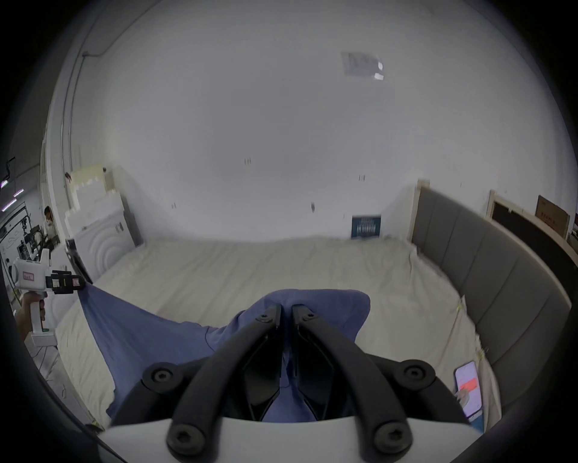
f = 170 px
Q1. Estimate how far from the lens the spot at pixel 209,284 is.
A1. Around 67.2 centimeters

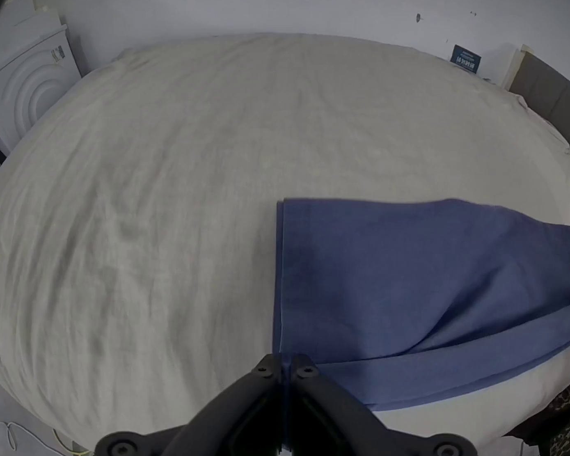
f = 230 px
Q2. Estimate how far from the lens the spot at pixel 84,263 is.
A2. Around 16.0 centimeters

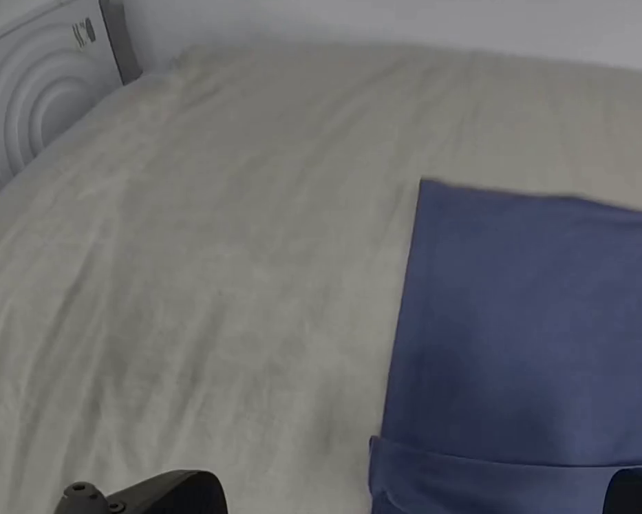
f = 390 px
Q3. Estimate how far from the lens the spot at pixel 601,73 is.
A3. Around 64.6 centimeters

